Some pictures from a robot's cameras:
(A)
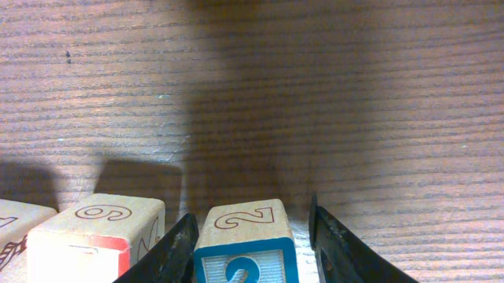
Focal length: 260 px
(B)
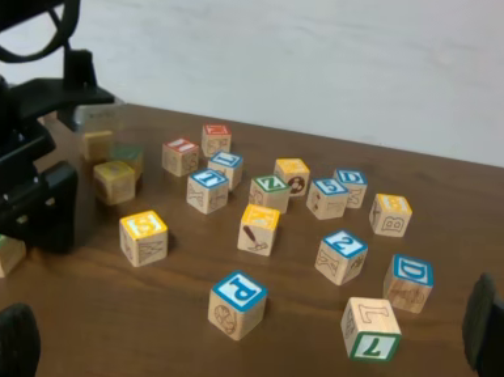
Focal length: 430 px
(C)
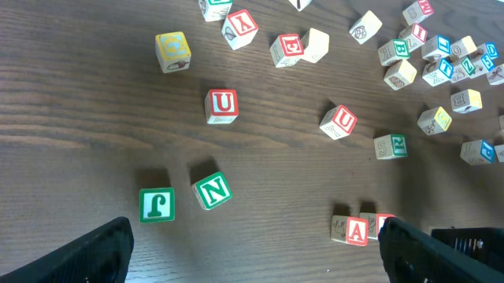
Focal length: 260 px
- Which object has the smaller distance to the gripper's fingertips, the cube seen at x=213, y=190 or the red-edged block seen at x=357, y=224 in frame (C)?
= cube
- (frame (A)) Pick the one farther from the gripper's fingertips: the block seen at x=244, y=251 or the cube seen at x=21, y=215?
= cube
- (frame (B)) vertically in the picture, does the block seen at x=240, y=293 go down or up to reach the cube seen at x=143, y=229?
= up
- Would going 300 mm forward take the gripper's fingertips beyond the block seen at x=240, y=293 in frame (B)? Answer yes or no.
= yes
